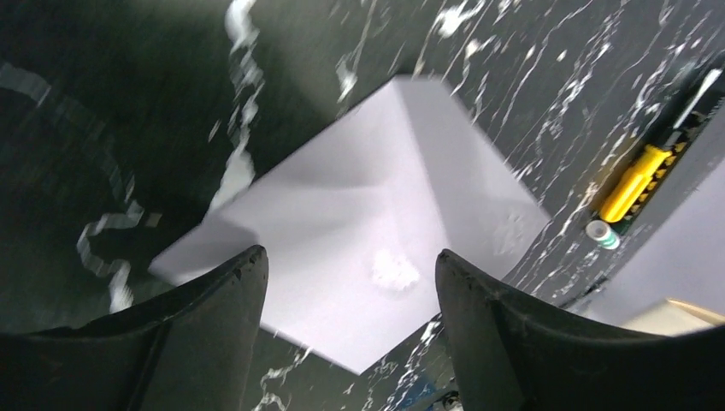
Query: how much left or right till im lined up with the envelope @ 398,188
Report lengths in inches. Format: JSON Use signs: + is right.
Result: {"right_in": 0.9}
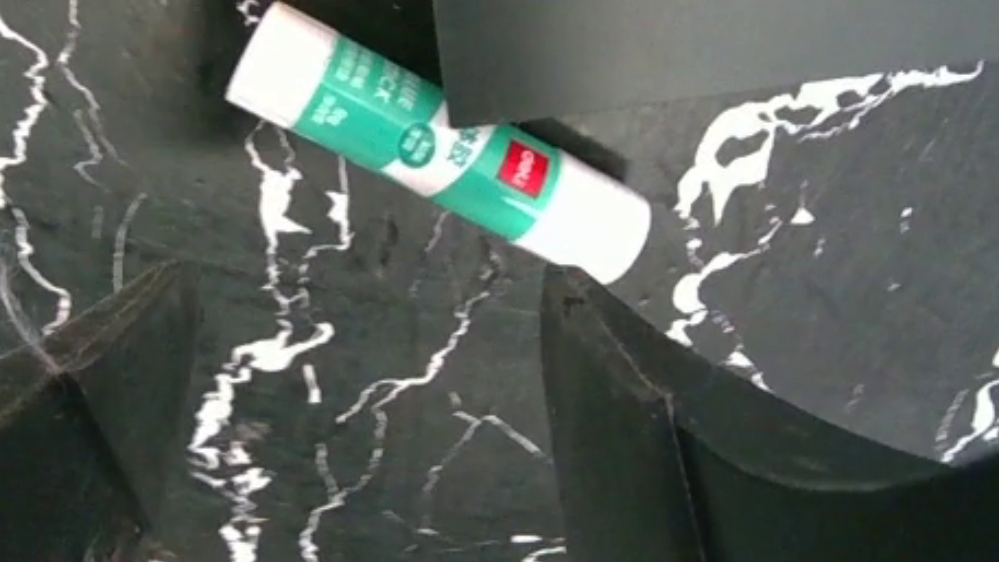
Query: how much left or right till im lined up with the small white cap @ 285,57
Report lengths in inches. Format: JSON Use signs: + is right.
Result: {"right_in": -0.5}
